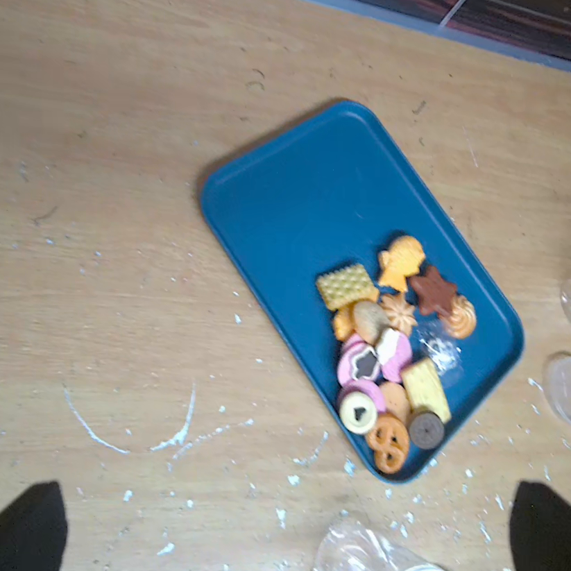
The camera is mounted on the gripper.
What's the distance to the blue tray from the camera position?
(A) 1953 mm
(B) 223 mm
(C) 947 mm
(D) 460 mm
(D)
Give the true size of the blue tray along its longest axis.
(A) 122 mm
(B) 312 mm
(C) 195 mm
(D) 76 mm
(B)
